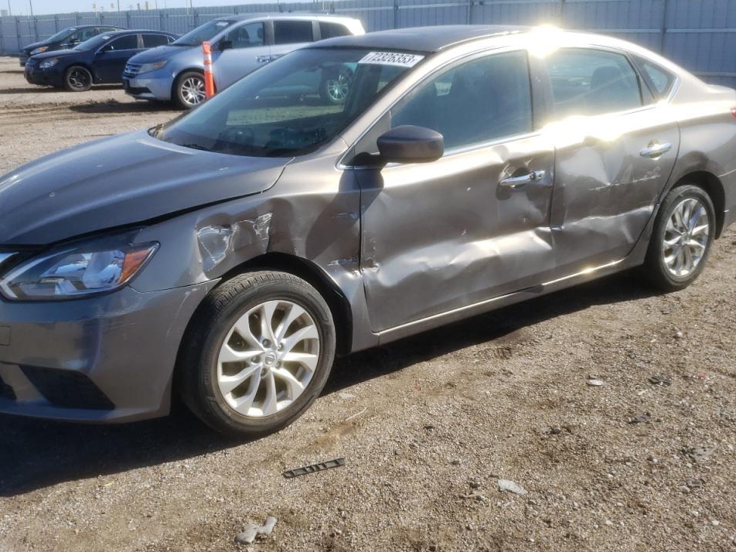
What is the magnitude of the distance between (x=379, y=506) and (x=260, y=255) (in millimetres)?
1125

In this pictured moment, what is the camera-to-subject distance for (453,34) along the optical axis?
4.61 m

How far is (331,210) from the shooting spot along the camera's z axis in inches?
149

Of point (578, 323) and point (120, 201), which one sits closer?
point (120, 201)

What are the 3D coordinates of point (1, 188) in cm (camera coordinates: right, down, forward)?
(-174, -42, 403)

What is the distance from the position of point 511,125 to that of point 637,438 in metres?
1.70

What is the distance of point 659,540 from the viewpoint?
3.08m

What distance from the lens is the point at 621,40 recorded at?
528 centimetres

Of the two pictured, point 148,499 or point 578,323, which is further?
point 578,323

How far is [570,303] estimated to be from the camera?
5504 mm

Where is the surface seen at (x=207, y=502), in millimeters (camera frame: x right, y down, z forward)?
(-609, 859, 3289)

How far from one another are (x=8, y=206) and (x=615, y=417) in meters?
2.85

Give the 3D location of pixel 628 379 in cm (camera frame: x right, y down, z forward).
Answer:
(129, 51, 437)

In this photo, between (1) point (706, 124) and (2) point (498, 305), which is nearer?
(2) point (498, 305)

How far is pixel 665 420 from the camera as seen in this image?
155 inches

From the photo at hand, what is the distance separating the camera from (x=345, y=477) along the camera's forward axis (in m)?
3.48

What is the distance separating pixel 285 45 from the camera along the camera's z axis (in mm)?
15675

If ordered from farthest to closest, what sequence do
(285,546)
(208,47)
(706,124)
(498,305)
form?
(208,47) → (706,124) → (498,305) → (285,546)

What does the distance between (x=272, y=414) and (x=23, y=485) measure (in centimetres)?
103

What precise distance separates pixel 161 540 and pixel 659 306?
3.52 metres

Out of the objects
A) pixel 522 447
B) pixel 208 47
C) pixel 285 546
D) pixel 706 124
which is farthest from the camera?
pixel 208 47

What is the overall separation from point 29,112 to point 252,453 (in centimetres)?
1397

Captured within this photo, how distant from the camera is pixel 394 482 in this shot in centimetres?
344
